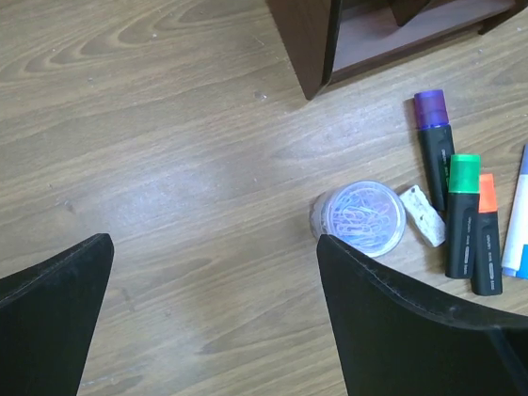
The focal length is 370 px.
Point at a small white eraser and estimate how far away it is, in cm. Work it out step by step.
Position in the image: (428, 221)
Edges: (407, 191), (442, 243)
Size in the image = √((442 - 407)² + (243 - 191)²) = 63 px
True size ≈ 5.4 cm
Depth = focal length × true size / size in the image = 370 × 5.4 / 63 = 31.7 cm
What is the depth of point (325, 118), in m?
0.332
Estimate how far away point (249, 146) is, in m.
0.328
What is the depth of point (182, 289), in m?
0.317
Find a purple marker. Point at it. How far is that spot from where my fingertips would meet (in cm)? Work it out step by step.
Where the fingertips would meet: pixel (213, 242), depth ≈ 14.9 cm
Purple marker: pixel (430, 113), depth ≈ 31.9 cm
Forward = object depth - fingertip depth = 31.9 - 14.9 = 17.0 cm
Right of the fingertips ≈ 18.2 cm
Down from the fingertips ≈ -9.0 cm
Total distance = √(forward² + right² + down²) = √(17.0² + 18.2² + (-9.0)²) = 26.5 cm
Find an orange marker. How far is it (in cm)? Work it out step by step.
Position in the image: (487, 282)
Edges: (487, 174), (487, 294)
Size in the image = 294 - 174 = 120 px
True size ≈ 10.5 cm
Depth = focal length × true size / size in the image = 370 × 10.5 / 120 = 32.4 cm
